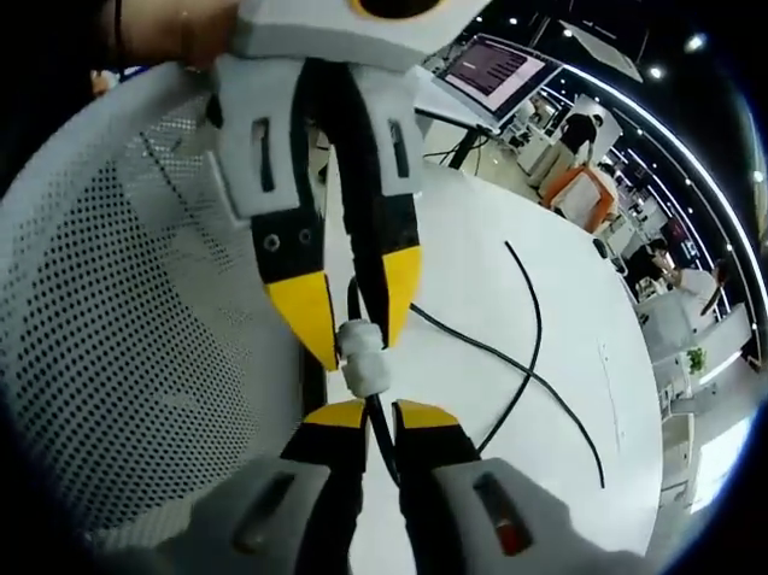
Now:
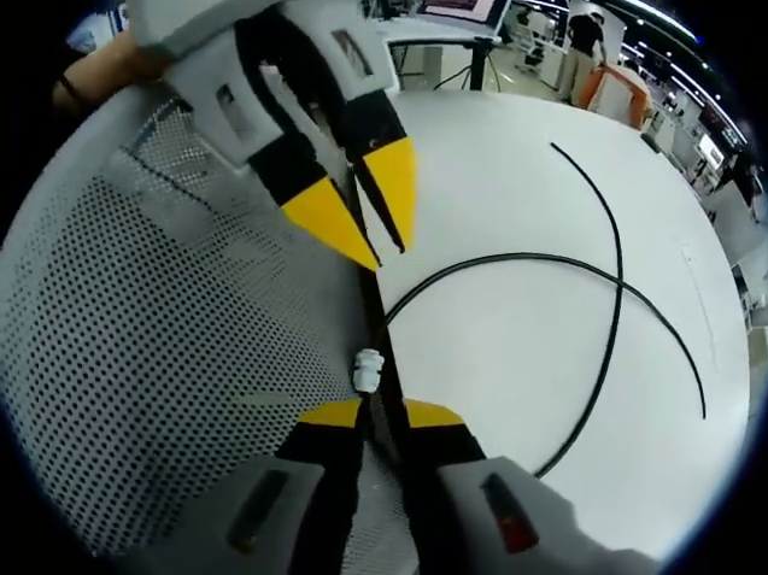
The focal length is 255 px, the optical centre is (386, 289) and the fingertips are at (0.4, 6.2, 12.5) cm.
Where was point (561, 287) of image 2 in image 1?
[473, 368]
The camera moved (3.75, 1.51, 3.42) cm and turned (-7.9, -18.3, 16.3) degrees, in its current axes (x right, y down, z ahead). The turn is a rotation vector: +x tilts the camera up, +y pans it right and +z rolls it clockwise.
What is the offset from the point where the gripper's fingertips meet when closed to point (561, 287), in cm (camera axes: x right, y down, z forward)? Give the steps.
Match in image 1: (473, 368)
Lens distortion: too large to triangulate
Depth by eye ≈ 20.7 cm
Right of the camera ≈ 17.1 cm
Down from the camera ≈ -0.2 cm
Offset = (right, down, depth) - fingertips = (17.1, -0.2, 20.7) - (0.4, 6.2, 12.5) = (16.7, -6.4, 8.2) cm
Between the fingers? no
